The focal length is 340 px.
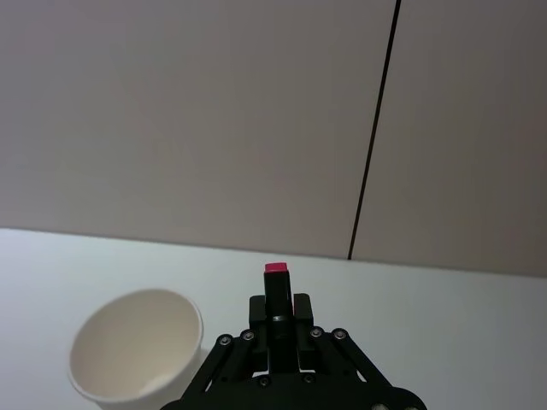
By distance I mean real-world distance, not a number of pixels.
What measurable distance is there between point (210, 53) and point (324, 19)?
0.112 meters

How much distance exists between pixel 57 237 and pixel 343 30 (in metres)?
0.410

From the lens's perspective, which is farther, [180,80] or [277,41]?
[180,80]

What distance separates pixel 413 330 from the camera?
1.126 feet

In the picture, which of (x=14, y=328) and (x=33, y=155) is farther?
(x=33, y=155)

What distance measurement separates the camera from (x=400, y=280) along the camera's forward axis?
387 mm

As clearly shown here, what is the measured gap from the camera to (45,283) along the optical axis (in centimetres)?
37.0

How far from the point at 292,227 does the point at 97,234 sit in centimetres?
30.4

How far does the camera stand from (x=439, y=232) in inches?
17.21

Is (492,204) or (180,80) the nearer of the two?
(180,80)

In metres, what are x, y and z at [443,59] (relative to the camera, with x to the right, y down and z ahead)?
(0.158, -0.135, 0.307)

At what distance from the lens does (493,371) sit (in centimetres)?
31.5

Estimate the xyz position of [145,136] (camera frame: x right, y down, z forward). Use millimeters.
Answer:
(-149, -82, 398)

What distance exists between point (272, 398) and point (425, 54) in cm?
31.6

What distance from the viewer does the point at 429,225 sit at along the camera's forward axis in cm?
43.3

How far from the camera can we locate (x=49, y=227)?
1.698ft

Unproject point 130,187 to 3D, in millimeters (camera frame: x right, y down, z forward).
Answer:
(-190, -24, 451)

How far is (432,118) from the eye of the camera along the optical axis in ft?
1.130

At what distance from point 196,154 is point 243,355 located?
30.8 centimetres

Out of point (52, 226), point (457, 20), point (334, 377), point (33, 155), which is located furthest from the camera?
point (52, 226)

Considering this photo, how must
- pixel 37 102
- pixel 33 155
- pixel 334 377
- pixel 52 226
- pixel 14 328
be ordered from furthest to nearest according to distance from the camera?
1. pixel 52 226
2. pixel 33 155
3. pixel 37 102
4. pixel 14 328
5. pixel 334 377

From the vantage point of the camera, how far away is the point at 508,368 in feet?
1.044

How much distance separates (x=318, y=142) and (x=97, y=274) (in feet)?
0.964
